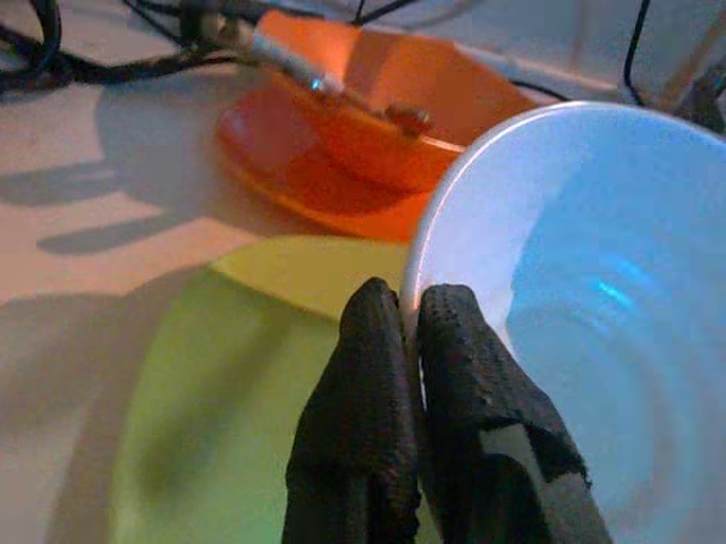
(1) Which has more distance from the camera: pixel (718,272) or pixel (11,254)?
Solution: pixel (11,254)
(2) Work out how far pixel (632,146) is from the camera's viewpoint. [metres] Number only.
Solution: 0.137
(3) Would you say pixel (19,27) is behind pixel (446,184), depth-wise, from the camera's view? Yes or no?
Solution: yes
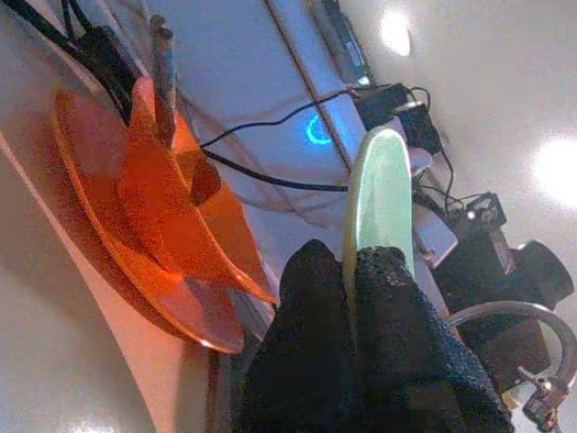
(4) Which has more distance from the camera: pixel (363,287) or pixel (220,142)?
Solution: pixel (220,142)
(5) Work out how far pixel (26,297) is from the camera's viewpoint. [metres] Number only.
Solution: 0.172
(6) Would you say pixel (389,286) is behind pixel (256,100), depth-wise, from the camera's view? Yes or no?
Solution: no
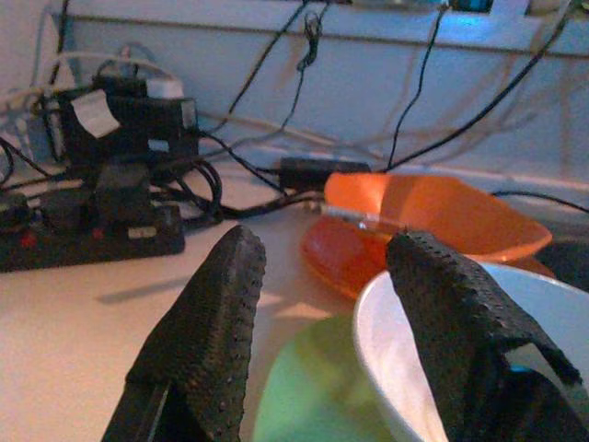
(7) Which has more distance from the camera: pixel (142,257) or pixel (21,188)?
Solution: pixel (21,188)
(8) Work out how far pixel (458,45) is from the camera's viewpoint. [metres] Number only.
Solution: 0.453
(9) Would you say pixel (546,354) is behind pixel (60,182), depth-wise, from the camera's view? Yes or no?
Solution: no
